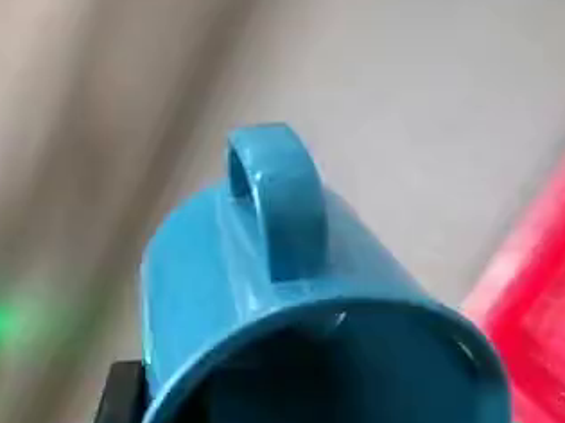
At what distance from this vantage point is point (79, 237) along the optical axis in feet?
2.464

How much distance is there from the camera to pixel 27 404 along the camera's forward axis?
0.807 meters

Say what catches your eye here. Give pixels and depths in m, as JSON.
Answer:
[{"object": "blue mug", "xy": [280, 310], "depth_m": 0.121}]

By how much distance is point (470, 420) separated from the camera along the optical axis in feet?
0.502

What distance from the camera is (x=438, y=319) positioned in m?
0.132

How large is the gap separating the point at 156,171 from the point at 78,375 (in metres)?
0.245

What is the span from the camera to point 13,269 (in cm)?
85.3

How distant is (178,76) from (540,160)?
1.163ft

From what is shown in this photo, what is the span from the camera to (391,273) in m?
0.135

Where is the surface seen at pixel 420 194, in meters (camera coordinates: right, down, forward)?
(0.089, -0.012, 0.470)

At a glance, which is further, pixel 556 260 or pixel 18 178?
pixel 18 178

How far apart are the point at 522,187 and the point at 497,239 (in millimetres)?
34

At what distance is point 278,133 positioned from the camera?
134 mm

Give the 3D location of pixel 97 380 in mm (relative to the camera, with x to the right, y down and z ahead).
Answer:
(-190, 173, 711)

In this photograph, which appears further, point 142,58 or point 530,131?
point 142,58

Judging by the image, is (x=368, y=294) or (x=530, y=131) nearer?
(x=368, y=294)

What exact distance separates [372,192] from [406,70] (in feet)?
0.286

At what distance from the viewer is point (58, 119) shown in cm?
80.4
